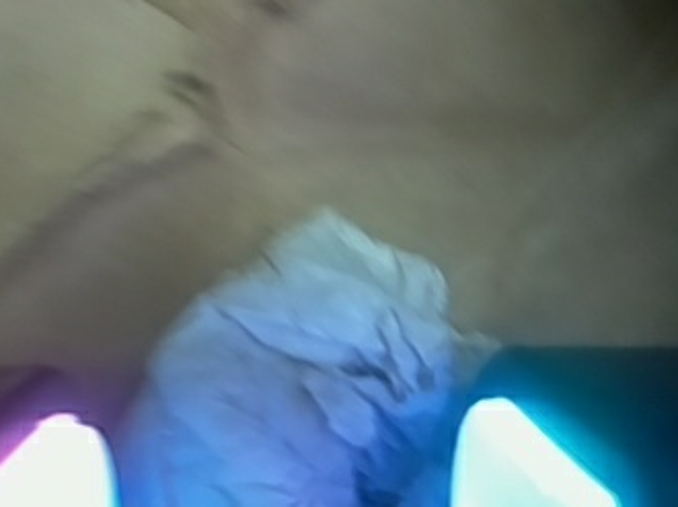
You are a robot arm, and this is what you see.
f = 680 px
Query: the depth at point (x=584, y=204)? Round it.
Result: Approximately 0.10 meters.
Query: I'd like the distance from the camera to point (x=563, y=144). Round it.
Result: Roughly 0.10 meters.
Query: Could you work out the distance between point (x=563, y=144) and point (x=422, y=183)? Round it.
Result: Straight line: 0.02 meters.
